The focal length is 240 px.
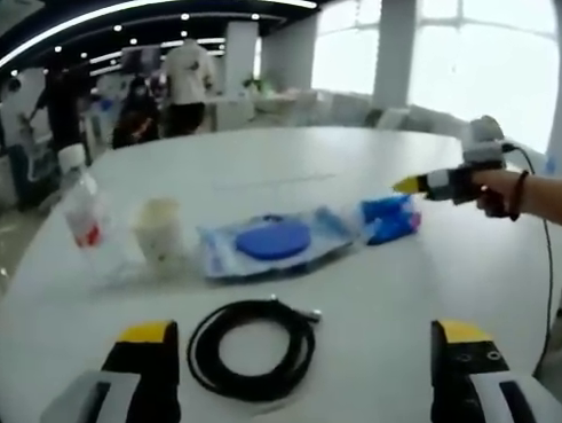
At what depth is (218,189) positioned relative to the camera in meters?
0.50

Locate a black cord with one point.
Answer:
(551, 283)

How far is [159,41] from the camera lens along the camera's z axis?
430.9cm

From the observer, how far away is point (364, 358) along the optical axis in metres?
0.19

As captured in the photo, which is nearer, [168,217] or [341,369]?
[341,369]

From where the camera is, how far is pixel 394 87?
2.54 metres

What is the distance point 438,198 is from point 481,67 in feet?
7.99

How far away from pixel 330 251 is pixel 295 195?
0.18m

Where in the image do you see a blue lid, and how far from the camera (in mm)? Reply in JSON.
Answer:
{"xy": [270, 241], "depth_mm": 329}

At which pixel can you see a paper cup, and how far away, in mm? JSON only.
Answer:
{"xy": [159, 230], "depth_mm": 242}

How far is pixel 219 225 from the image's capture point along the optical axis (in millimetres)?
386

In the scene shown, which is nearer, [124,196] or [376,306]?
[376,306]

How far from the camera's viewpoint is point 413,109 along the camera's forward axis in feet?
7.71

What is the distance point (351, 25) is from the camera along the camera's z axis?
293.9cm

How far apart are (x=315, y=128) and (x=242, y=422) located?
3.783 feet

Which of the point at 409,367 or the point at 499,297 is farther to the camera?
the point at 499,297

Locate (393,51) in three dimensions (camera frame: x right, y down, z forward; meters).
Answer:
(1.362, -2.069, 2.363)

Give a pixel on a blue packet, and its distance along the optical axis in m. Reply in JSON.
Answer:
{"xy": [390, 218], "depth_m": 0.382}

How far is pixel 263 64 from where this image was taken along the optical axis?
19.572 ft

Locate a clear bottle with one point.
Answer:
[81, 198]

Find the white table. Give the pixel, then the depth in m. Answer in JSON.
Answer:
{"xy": [385, 296], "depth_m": 0.258}

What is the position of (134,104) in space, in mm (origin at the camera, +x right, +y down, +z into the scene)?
(-1499, -1075, 1966)

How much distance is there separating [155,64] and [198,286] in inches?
132.06
